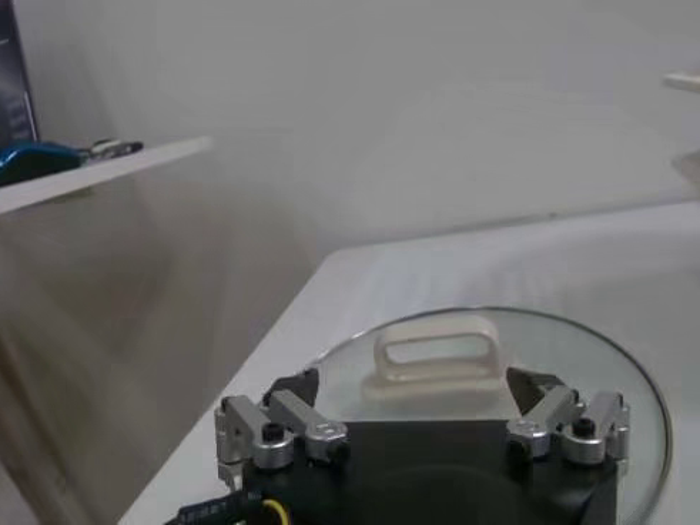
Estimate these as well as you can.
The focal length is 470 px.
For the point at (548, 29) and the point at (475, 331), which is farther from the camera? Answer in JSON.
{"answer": "point at (548, 29)"}
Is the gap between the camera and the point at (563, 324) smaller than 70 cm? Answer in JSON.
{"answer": true}
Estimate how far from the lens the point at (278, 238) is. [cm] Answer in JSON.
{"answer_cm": 77.4}
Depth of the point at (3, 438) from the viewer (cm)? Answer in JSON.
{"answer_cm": 106.7}
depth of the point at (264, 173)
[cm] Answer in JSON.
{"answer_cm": 73.7}
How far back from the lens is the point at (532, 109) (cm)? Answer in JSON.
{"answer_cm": 60.1}
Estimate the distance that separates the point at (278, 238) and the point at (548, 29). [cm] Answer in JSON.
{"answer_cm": 48.8}
